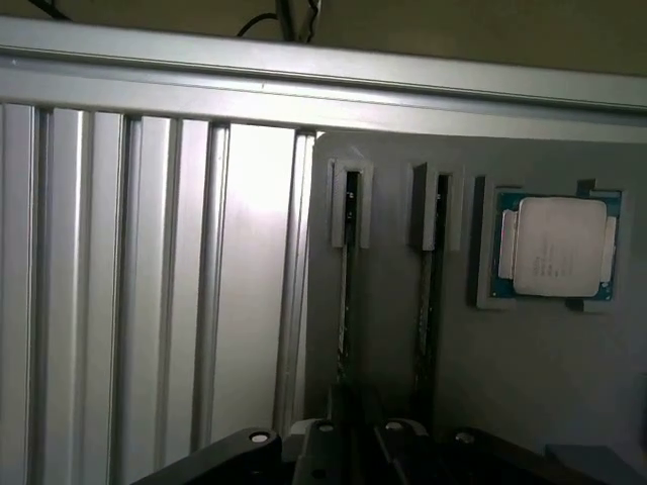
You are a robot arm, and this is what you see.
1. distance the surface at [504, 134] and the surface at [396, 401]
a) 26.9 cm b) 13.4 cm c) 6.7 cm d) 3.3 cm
b)
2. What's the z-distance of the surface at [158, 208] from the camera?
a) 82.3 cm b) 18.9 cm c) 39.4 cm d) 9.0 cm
b)
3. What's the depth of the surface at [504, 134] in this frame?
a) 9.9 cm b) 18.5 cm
b)
